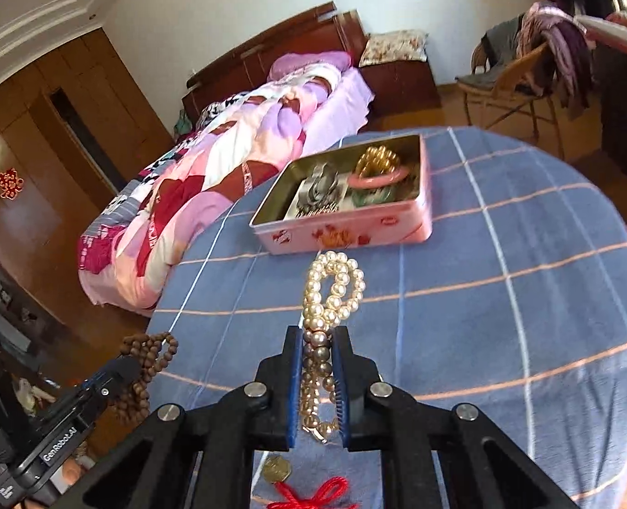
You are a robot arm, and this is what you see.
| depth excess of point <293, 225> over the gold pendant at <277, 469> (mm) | 136 |
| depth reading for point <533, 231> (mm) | 197 |
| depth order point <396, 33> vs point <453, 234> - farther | point <396, 33> |
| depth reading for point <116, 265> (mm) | 930 |
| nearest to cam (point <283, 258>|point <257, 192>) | point <283, 258> |
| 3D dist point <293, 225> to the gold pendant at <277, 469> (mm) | 229 |
